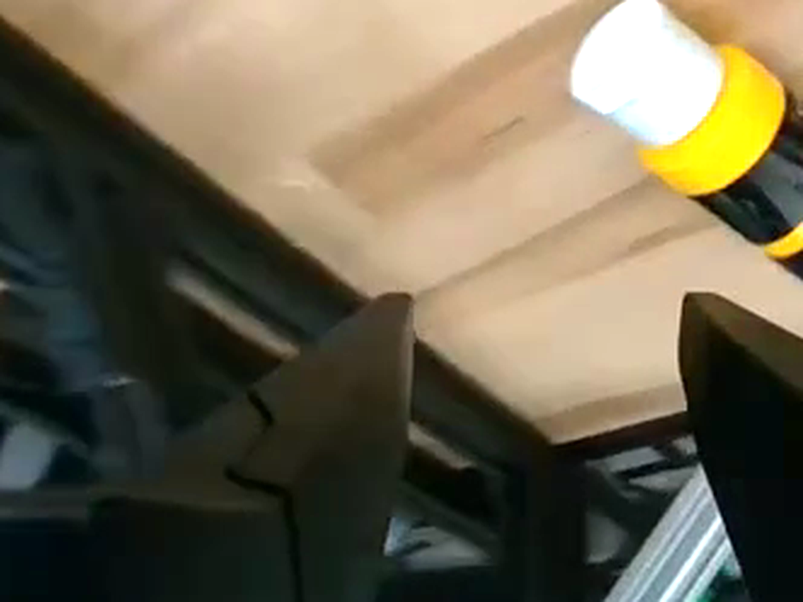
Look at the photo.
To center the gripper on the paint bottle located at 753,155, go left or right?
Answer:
right
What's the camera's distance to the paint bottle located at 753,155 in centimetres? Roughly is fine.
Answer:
about 17 cm
